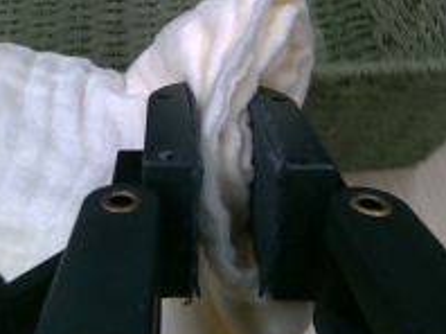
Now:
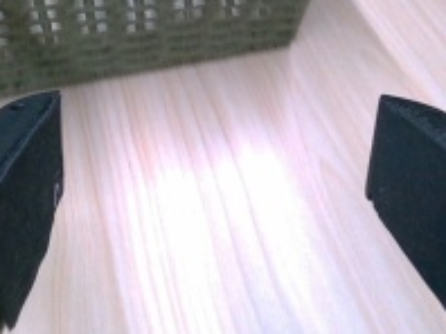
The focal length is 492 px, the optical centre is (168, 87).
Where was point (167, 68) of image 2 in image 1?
hidden
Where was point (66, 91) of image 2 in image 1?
hidden
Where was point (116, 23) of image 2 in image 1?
hidden
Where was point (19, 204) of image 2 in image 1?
on the gripper
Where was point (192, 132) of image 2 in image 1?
hidden
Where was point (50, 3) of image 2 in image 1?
hidden
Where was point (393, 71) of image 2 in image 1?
out of view
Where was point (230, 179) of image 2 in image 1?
hidden
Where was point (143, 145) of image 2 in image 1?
hidden
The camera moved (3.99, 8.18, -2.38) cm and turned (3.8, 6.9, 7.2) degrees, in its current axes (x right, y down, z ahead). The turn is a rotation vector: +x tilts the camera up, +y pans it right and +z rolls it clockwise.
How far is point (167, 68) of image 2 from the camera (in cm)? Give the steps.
In image 1: hidden, so can't triangulate
Depth ≈ 32.3 cm
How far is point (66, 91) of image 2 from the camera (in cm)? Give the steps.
In image 1: hidden, so can't triangulate
Depth ≈ 31.0 cm
